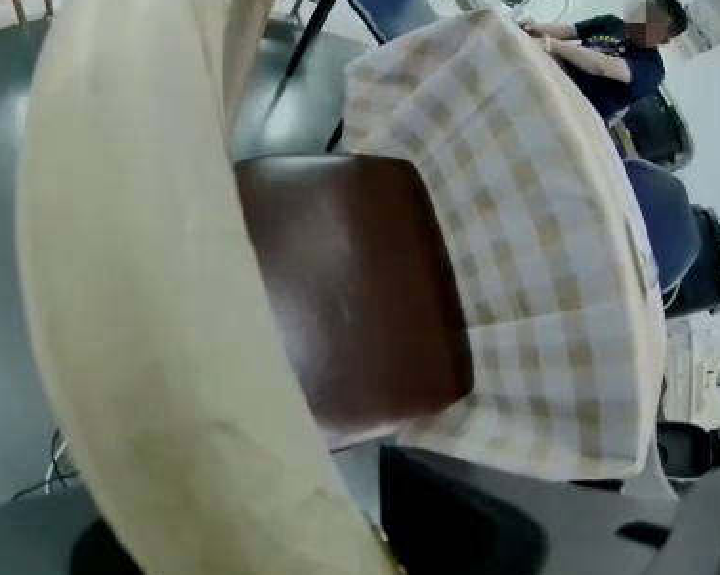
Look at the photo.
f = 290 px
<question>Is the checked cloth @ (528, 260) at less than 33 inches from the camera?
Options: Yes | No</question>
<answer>Yes</answer>
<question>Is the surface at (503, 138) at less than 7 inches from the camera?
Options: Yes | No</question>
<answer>No</answer>
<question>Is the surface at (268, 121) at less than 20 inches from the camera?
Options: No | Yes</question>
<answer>No</answer>
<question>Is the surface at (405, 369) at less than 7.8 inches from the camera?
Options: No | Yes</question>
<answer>No</answer>
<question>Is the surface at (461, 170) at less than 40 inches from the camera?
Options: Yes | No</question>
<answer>Yes</answer>
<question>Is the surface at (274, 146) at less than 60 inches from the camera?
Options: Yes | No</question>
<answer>Yes</answer>
